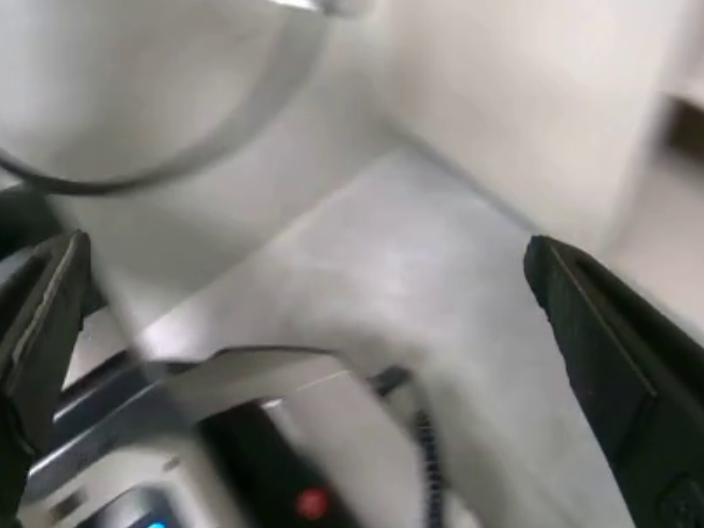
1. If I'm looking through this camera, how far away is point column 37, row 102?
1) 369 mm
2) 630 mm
2) 630 mm
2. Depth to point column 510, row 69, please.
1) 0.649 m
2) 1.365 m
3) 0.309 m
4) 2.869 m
1) 0.649 m
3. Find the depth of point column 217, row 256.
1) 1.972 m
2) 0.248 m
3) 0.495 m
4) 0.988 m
4) 0.988 m
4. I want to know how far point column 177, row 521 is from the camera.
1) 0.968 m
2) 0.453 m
2) 0.453 m
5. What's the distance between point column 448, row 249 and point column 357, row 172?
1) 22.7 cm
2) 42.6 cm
1) 22.7 cm
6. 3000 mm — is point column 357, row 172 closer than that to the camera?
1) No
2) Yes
2) Yes
